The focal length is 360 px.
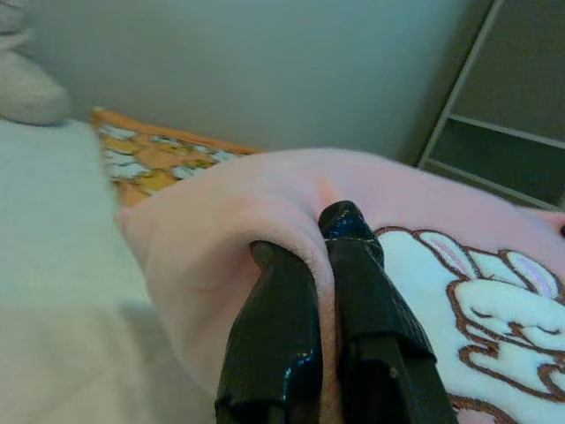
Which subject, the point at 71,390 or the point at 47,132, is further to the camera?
the point at 47,132

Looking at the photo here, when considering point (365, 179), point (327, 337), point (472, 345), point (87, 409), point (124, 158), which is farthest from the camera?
point (124, 158)

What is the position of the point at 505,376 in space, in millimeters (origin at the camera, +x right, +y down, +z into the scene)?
(58, 44, 94)

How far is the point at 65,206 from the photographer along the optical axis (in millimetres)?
550

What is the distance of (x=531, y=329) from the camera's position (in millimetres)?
116

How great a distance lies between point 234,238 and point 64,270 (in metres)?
0.420

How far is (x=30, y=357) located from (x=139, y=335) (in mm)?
96

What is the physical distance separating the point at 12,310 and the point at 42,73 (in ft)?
2.415

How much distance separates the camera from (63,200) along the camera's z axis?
0.559 meters

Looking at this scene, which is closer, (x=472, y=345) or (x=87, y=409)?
(x=472, y=345)

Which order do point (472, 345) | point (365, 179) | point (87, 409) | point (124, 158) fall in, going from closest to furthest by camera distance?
1. point (472, 345)
2. point (365, 179)
3. point (87, 409)
4. point (124, 158)

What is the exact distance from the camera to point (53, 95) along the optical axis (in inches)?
33.81

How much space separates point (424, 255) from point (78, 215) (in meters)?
0.548

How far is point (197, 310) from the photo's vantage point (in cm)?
11.1

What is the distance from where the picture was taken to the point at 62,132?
0.823 metres

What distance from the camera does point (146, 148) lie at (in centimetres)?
89.3

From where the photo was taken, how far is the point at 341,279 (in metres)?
0.072

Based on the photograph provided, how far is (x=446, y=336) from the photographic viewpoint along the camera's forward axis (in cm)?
10.2

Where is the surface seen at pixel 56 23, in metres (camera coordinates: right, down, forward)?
(-0.602, -0.491, 0.927)

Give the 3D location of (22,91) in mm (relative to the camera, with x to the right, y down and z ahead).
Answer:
(-620, -282, 833)

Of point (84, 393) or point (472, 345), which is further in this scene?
point (84, 393)

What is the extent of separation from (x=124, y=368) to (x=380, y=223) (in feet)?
1.013

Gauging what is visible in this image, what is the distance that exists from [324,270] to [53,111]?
1.023 m
